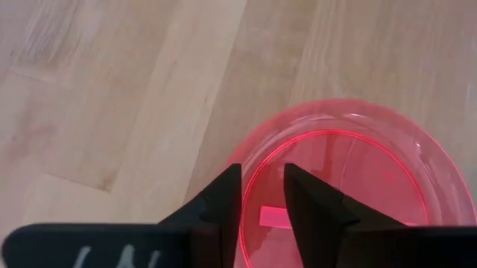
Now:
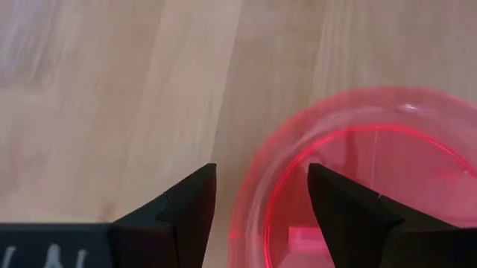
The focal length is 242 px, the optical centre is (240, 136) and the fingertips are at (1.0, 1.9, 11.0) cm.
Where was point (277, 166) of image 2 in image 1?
[256, 156]
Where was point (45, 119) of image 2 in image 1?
[59, 97]
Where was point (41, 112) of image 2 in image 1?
[56, 91]
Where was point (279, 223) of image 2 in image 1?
[254, 204]
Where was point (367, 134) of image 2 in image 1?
[331, 137]
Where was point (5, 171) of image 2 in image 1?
[18, 139]
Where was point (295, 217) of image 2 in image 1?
[267, 198]
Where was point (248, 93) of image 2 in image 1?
[238, 94]
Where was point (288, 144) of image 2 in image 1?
[266, 139]
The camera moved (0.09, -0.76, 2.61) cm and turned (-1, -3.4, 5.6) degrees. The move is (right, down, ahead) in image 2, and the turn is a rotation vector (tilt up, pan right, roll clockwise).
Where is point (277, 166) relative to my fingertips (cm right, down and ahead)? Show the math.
Same point in image 1: (256, 156)
Lens distortion: small
Without the rotation = (256, 156) rotated by (1, 3.4, -5.6) degrees = (272, 149)
Parallax in y = 149 − 166 = -17 px
Pixels from centre = 149 − 136 = 13 px
Depth = (focal length × move down − pixels from centre × move ahead) / parallax = (242 × (-0.76) − 13 × 2.61) / (-17) = (-183.92 − 33.93) / (-17) = -217.85 / (-17) = 12.8 cm
Right of the camera = (x − centre x) × depth / focal length = (277 − 240) × 12.8 / 242 = 2.0 cm
Down from the camera = (y − centre y) × depth / focal length = (166 − 136) × 12.8 / 242 = 1.6 cm
From the fingertips = (right, down, depth) − fingertips = (2.0, 1.6, 12.8) − (1.0, 1.9, 11.0) = (1.0, -0.3, 1.8) cm
Between the fingers? no
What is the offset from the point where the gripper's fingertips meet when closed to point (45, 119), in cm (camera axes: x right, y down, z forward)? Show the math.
Same point in image 1: (59, 97)
Lens distortion: small
Without the rotation = (59, 97) rotated by (1, 3.4, -5.6) degrees = (77, 111)
Parallax in x = 77 − 45 = 32 px
Pixels from centre = 77 − 240 = -163 px
Depth = (focal length × move right − pixels from centre × move ahead) / parallax = (242 × 0.09 − (-163) × 2.61) / 32 = (21.78 − (-425.43)) / 32 = 447.21 / 32 = 14.0 cm
Right of the camera ≈ -11.5 cm
Down from the camera ≈ -1.0 cm
From the fingertips = (right, down, depth) − fingertips = (-11.5, -1.0, 14.0) − (1.0, 1.9, 11.0) = (-12.5, -2.9, 3.0) cm
Between the fingers? no
